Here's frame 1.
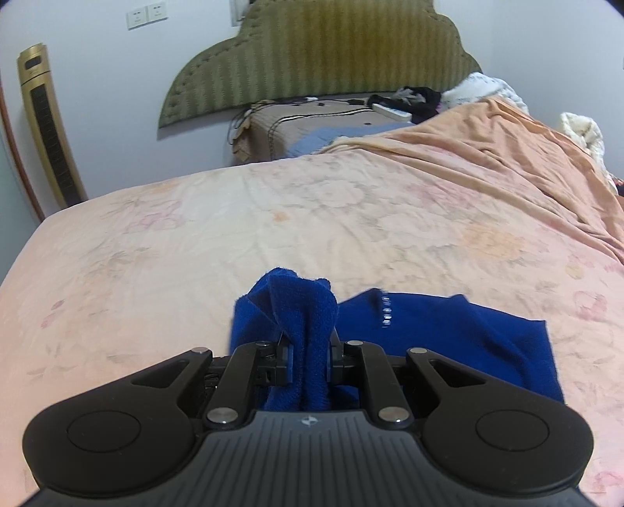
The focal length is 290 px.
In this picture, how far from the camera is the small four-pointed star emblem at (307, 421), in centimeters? 5.8 cm or so.
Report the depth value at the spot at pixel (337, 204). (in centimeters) The depth is 43.2 cm.
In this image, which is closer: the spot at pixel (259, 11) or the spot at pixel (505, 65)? The closer one is the spot at pixel (259, 11).
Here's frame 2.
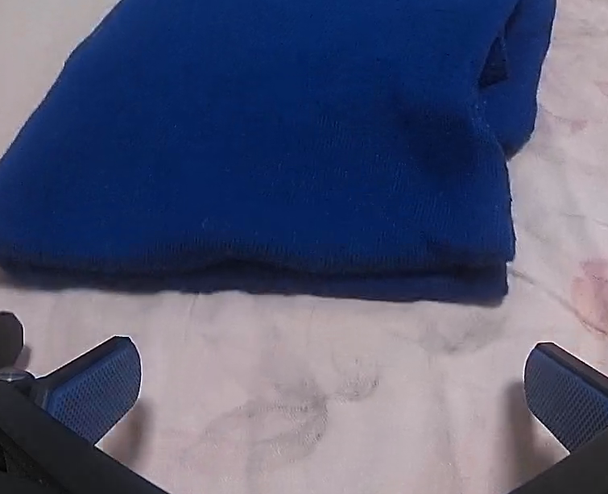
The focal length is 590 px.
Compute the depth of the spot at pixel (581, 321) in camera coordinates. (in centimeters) The spot at pixel (581, 321) sits about 16.8 cm away.
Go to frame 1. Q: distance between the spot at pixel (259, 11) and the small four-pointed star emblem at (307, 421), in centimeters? Approximately 137.5 cm.
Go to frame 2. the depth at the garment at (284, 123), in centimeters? Around 21.9 cm.
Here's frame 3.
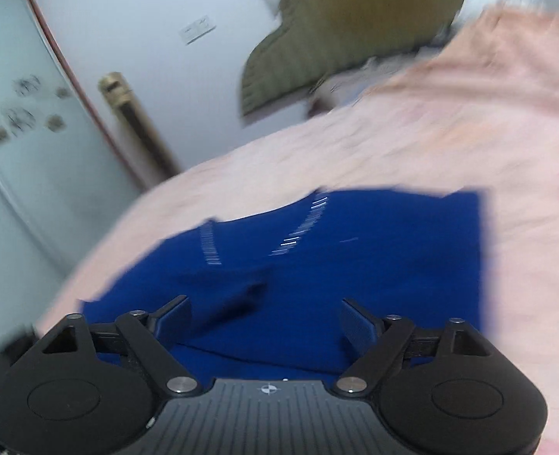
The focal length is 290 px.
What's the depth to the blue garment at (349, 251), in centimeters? The blue garment at (349, 251) sits about 23.9 cm away.
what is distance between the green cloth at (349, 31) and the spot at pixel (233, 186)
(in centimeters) Just about 115.3 cm.
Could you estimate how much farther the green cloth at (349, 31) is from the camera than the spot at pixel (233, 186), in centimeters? 62.0 cm farther.
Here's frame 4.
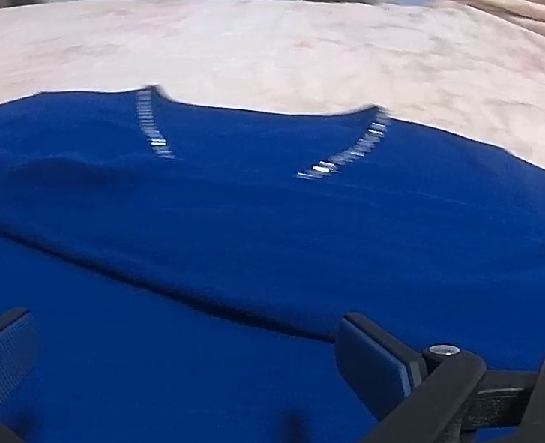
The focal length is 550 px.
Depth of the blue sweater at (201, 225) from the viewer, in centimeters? 28.2 cm.
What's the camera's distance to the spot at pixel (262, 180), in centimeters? I'd estimate 32.0 cm.
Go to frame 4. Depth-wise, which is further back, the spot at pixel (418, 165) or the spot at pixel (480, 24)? The spot at pixel (480, 24).
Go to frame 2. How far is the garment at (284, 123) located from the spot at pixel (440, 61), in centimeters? The distance is about 6.4 cm.
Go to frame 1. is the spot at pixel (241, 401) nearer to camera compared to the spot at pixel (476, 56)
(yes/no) yes
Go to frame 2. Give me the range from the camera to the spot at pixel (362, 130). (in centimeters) Somewhere near 21.2 cm.
